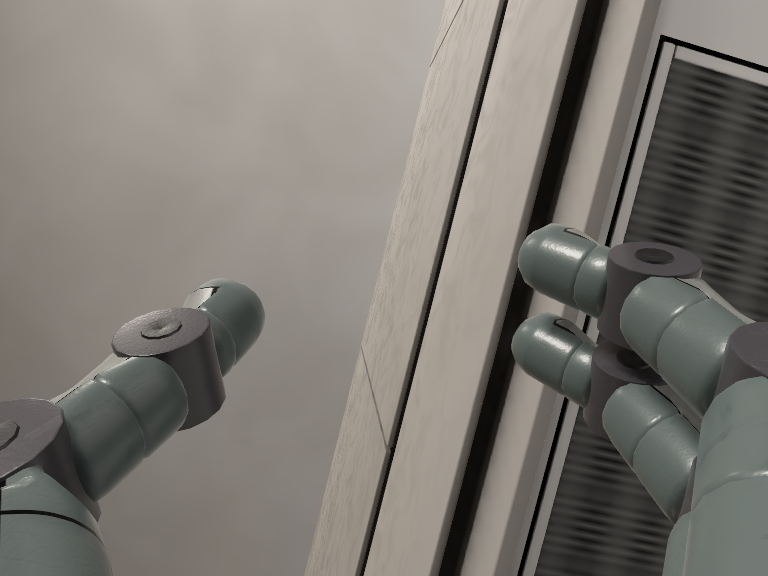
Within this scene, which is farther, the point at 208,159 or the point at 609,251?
the point at 208,159

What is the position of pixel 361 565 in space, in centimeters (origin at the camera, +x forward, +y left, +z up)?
(41.2, 1.7, -21.4)

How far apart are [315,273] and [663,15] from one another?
46.25 inches

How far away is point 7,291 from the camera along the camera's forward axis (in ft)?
4.266

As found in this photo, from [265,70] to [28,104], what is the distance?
22.34 inches

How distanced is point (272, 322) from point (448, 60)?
2.957 feet

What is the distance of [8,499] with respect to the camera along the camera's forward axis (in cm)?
6.6

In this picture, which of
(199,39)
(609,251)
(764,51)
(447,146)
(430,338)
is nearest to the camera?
(609,251)

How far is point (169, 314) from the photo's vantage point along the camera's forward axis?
0.110 m

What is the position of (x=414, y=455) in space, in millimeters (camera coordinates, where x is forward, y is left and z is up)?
(312, -18, -98)

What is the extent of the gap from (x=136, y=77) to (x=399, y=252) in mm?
1017

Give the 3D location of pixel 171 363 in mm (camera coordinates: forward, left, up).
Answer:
(98, 39, -14)

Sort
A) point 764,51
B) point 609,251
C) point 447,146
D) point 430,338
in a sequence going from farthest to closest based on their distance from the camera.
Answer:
point 447,146 → point 430,338 → point 764,51 → point 609,251

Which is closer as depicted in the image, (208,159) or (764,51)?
(764,51)

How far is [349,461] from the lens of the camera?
627 mm

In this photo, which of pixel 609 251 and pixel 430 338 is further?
pixel 430 338

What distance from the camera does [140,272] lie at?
132.4 centimetres

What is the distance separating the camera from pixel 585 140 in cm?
21.4

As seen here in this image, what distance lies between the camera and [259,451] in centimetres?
138.0

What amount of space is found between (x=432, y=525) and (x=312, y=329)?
45.09 inches

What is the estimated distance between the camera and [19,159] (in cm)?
128.2

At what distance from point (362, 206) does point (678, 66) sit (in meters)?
1.151

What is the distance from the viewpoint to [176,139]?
1.310 metres
